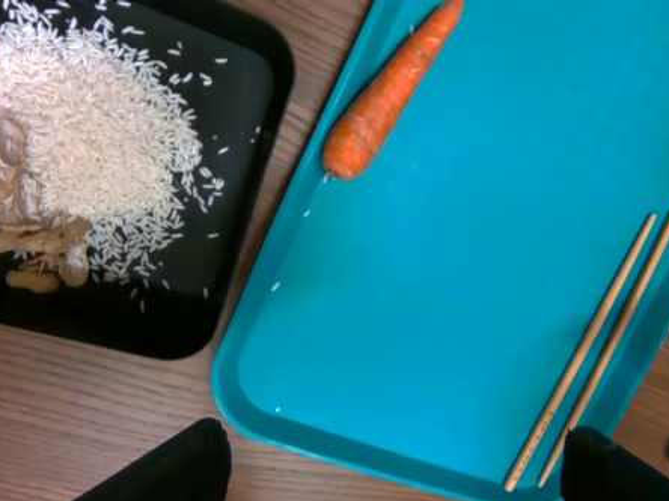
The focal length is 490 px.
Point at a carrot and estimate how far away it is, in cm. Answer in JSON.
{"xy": [363, 127], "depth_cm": 27.6}
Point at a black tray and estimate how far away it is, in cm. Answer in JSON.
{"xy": [89, 315], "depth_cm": 28.2}
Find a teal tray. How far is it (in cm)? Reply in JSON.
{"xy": [598, 112], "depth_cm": 33.5}
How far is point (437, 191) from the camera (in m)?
0.32
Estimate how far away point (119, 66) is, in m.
0.26
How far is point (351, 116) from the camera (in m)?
0.28
